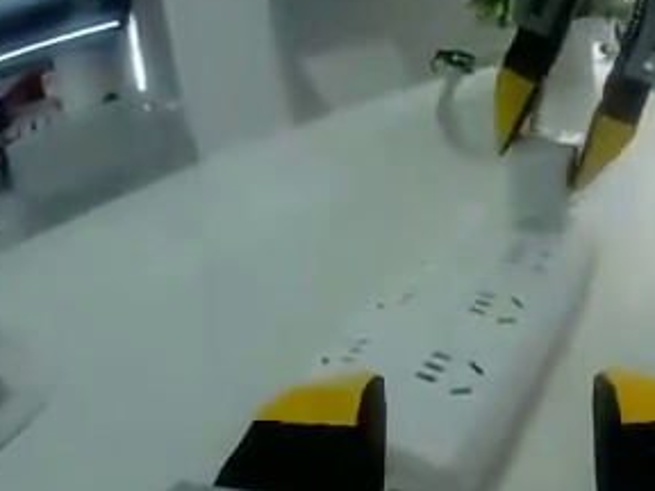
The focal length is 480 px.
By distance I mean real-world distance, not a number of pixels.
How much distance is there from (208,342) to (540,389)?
0.691ft

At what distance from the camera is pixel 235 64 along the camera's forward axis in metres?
2.674

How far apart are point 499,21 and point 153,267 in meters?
0.840

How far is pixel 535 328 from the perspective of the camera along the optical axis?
18.9 cm

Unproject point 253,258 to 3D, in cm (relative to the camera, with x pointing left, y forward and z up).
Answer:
(6.7, 43.1, -1.2)

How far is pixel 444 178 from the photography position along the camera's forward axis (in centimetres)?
48.2

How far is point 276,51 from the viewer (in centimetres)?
281.0

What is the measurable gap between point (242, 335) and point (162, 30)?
2.639m

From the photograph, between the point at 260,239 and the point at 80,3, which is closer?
the point at 260,239

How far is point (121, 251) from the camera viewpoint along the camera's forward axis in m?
0.577

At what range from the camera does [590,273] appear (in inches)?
9.63

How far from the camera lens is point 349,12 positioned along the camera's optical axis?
2.956m

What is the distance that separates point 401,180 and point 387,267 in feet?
0.662

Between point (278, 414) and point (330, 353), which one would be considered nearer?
point (278, 414)

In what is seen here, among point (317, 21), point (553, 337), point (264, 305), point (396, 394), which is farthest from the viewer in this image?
point (317, 21)

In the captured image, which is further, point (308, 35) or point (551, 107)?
point (308, 35)

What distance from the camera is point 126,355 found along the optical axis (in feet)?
1.064

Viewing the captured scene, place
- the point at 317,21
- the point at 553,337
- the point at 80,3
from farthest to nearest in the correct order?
the point at 80,3
the point at 317,21
the point at 553,337

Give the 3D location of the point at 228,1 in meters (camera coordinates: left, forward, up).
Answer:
(0.661, 2.545, 1.363)

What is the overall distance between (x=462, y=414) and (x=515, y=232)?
0.429ft

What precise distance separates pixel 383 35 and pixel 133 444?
118.00 inches

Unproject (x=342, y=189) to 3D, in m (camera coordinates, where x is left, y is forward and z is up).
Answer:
(-0.017, 0.547, 0.063)

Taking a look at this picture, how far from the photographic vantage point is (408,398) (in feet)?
0.557
